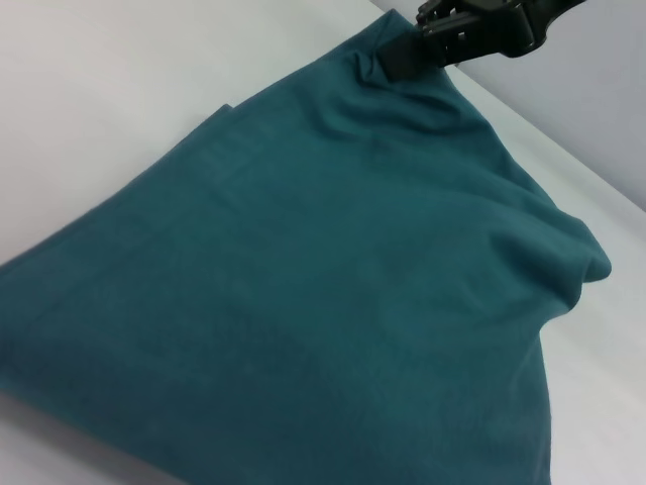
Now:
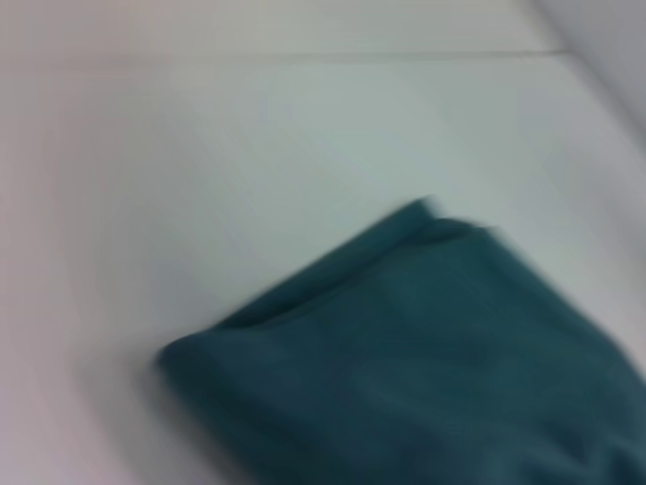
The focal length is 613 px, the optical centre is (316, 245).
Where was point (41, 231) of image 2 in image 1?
out of view
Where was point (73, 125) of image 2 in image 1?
out of view
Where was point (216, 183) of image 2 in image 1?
out of view
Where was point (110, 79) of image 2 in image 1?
out of view
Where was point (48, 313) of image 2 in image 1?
out of view
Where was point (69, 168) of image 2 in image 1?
out of view
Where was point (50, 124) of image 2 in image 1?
out of view
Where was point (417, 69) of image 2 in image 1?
out of view
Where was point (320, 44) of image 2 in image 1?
out of view
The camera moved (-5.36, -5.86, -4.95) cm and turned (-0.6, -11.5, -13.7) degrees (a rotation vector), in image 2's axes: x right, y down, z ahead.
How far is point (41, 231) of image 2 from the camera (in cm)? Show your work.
Same point in image 1: out of view, so can't triangulate
Estimated depth ~ 27.3 cm
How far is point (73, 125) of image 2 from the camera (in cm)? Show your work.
Same point in image 1: out of view, so can't triangulate
Estimated depth ~ 31.3 cm
